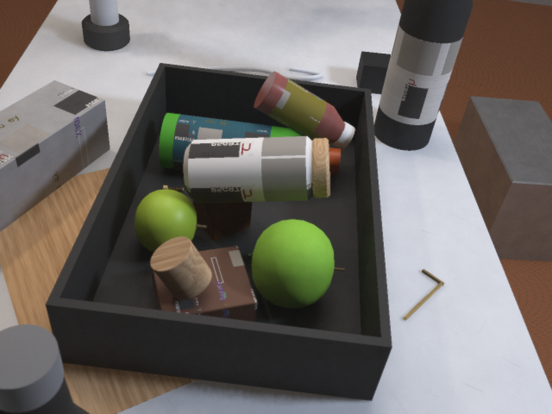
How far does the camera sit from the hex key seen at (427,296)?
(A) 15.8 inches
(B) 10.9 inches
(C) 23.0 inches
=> (C) 23.0 inches
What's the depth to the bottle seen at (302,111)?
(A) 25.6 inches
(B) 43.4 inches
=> (A) 25.6 inches
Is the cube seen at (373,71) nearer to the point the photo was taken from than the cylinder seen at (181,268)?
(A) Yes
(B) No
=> (B) No
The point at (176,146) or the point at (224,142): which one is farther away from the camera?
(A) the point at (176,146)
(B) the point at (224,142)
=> (A) the point at (176,146)
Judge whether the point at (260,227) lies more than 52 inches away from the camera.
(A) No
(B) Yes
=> (A) No
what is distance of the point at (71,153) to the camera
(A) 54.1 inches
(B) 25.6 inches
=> (B) 25.6 inches
